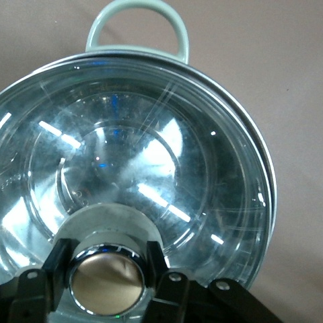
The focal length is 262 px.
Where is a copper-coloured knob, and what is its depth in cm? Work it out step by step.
Location: (107, 283)
Edges: (74, 299), (138, 269)
Size in pixels = √((138 − 74)² + (299 − 269)²) = 71 px
True size ≈ 3.6 cm
Depth = focal length × true size / size in pixels = 262 × 3.6 / 71 = 13.3 cm
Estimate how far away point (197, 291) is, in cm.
11.3
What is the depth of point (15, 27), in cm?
28.0
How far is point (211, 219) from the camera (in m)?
0.21
